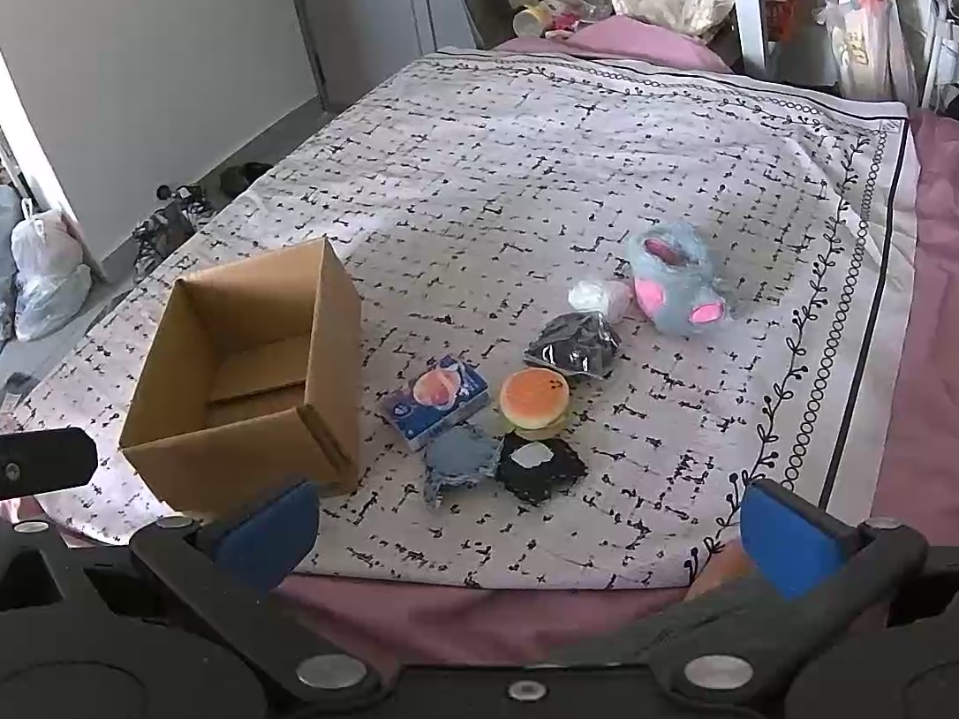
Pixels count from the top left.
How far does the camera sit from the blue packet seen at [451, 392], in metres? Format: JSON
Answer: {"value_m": 0.475}
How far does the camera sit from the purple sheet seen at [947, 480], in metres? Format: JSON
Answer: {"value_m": 0.369}
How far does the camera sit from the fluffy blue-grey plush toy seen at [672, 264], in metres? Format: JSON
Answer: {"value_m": 0.503}
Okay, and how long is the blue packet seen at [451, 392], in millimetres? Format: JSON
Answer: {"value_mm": 72}
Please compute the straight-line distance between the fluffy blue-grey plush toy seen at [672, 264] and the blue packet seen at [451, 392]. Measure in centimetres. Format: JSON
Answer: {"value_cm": 19.5}
